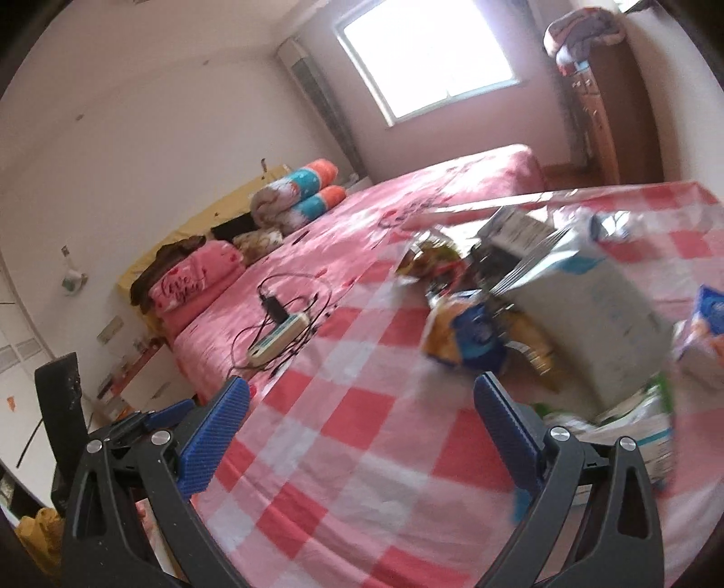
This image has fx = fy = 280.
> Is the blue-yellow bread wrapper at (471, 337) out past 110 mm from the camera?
yep
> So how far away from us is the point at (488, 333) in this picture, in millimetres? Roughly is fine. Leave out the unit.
192
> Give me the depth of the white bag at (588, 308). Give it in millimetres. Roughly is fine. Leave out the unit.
140
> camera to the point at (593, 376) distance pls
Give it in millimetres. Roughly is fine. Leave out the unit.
123
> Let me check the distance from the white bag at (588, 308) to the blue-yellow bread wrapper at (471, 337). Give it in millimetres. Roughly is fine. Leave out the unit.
93
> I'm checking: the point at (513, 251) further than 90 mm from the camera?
yep
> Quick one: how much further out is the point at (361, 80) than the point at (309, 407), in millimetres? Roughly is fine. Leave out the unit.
1976
